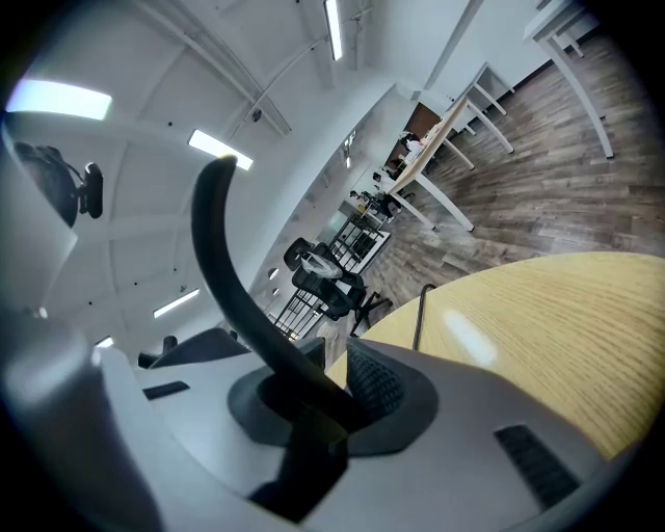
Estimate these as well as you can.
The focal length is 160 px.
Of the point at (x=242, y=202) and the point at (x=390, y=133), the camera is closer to the point at (x=242, y=202).
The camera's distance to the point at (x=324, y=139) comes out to 3.1 m.
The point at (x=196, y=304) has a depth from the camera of 3.9 m.
